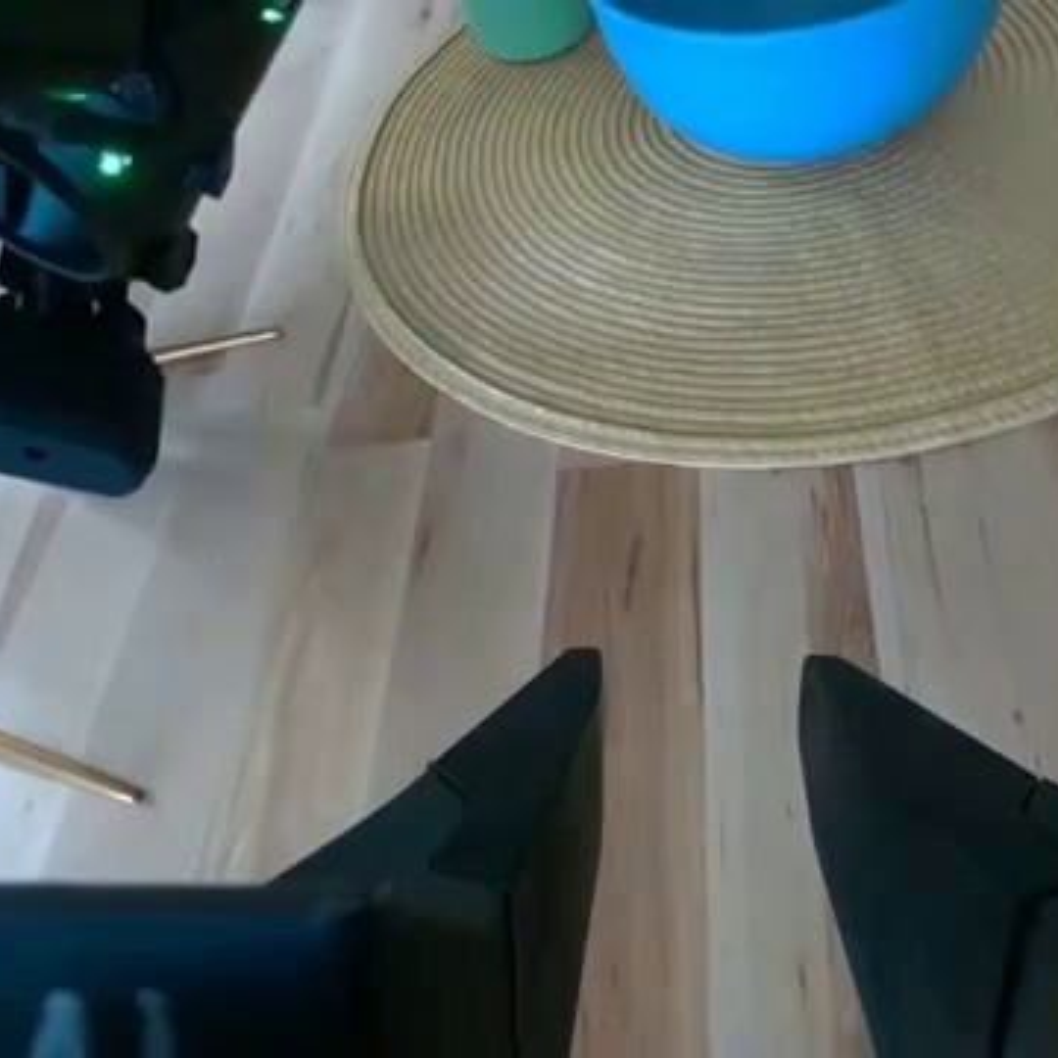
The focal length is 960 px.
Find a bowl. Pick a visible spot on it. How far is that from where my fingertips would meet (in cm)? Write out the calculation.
Where the fingertips would meet: pixel (721, 707), depth ≈ 11.0 cm
Bowl: pixel (780, 77), depth ≈ 29.7 cm
Ahead = object depth − fingertip depth = 29.7 − 11.0 = 18.7 cm
Right of the fingertips ≈ 3.6 cm
Down from the fingertips ≈ -16.4 cm
Straight-line distance = √(ahead² + right² + down²) = √(18.7² + 3.6² + (-16.4)²) = 25.1 cm
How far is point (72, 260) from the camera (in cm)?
27.5
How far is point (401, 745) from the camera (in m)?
0.25
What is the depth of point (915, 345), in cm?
29.3
